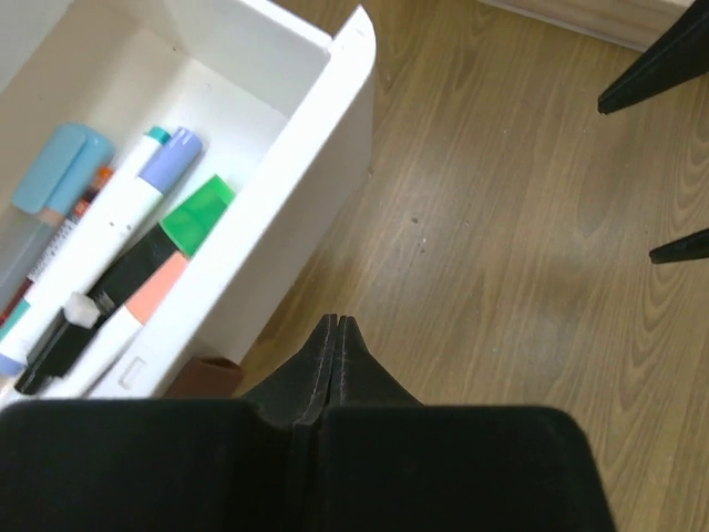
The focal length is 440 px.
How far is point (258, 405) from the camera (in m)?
0.08
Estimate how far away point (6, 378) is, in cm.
18.1
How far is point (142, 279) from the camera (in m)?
0.18
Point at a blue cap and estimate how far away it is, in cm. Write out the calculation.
Position in the image: (70, 160)
Endpoints: (33, 214), (93, 129)
Size in pixels = sqrt((93 - 33)^2 + (214 - 129)^2) = 104 px
True size: about 4.5 cm
Distance = focal length * true size / size in pixels = 440 * 4.5 / 104 = 19.0 cm
